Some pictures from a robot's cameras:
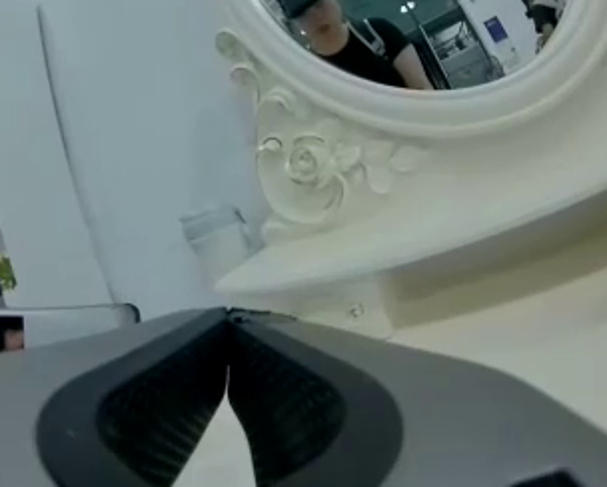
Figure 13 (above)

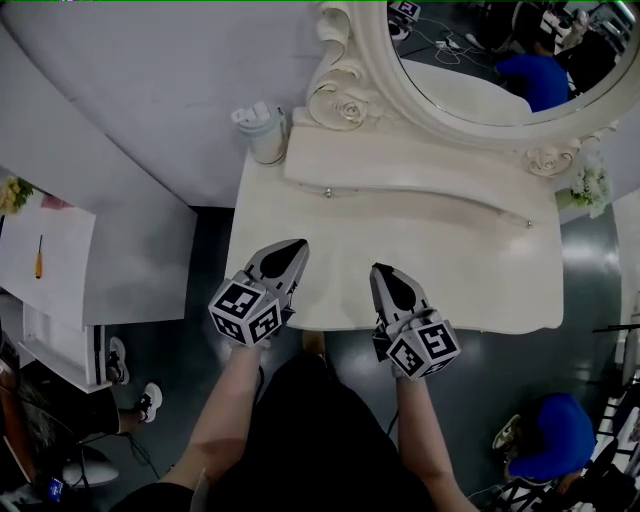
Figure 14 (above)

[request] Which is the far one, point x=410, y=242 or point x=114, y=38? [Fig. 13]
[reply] point x=114, y=38
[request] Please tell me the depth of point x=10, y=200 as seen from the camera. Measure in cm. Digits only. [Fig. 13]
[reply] 54.9
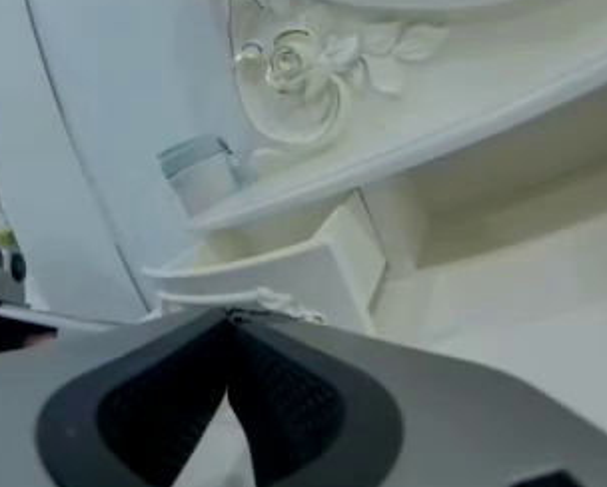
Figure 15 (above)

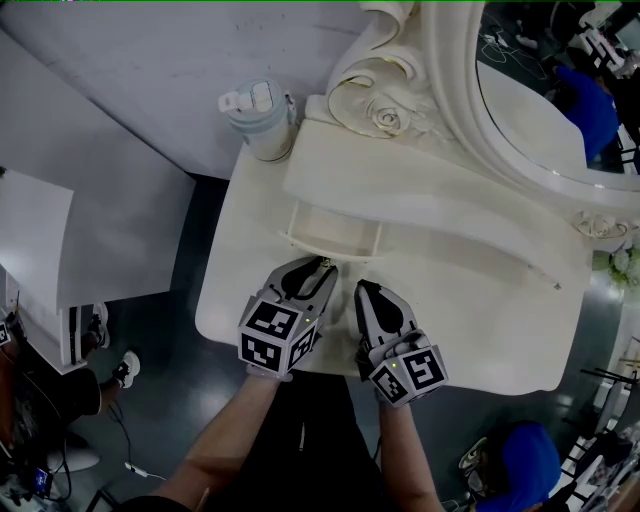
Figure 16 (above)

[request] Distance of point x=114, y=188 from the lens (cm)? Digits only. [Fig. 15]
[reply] 64.2
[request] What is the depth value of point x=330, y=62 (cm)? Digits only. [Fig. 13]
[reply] 32.9
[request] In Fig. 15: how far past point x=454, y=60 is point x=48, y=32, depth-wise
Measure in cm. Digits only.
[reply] 29.0
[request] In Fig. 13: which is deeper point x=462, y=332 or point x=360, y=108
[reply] point x=360, y=108
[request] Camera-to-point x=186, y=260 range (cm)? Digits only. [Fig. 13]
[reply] 61.5
